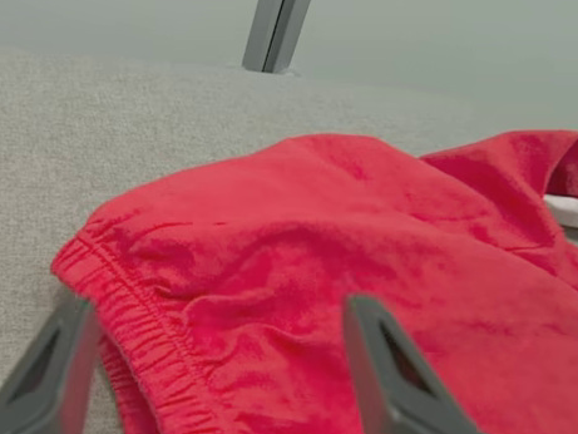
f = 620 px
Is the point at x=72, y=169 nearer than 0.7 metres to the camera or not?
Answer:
Yes.
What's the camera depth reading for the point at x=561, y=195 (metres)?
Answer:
Somewhere near 0.346 metres.
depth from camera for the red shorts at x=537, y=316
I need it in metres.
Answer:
Its depth is about 0.214 metres.
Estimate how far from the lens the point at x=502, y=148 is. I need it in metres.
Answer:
Somewhere near 0.307 metres.
